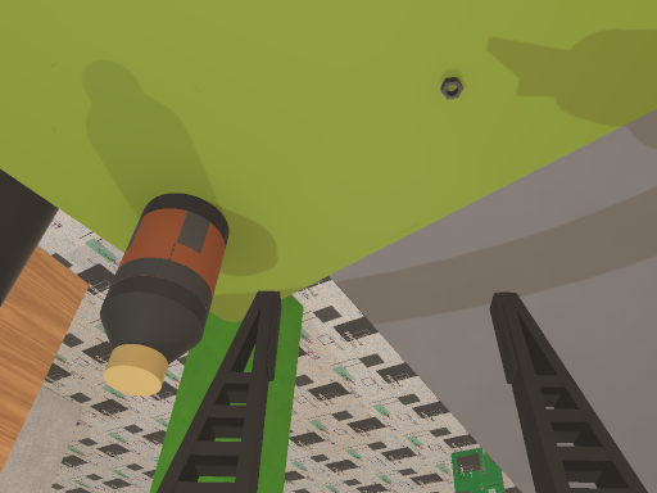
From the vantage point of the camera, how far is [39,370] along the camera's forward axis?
1.608m

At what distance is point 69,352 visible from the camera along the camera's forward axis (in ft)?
7.154

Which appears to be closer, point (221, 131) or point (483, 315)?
point (221, 131)

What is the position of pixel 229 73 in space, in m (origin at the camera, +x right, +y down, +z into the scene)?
(-0.052, -0.091, 0.293)

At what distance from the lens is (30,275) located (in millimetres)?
1688

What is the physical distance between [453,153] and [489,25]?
7.5 cm

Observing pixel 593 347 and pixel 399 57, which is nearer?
pixel 399 57

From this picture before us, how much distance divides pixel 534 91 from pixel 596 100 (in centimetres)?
3.3

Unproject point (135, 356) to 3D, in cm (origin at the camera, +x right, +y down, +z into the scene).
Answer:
(-9.9, 5.6, 28.5)

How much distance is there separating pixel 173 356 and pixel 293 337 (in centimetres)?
147.5

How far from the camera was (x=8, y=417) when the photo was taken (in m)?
1.486

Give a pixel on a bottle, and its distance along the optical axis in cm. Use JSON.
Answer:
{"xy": [162, 290], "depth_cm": 30.0}

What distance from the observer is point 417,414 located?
2.371 meters

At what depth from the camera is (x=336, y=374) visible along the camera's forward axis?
2184mm

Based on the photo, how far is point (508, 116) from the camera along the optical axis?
30.2cm

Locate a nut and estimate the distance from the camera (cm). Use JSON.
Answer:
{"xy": [453, 93], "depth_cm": 29.1}

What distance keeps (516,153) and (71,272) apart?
178.2 centimetres

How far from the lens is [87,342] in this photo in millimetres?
2122

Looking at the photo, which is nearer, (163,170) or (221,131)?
(221,131)
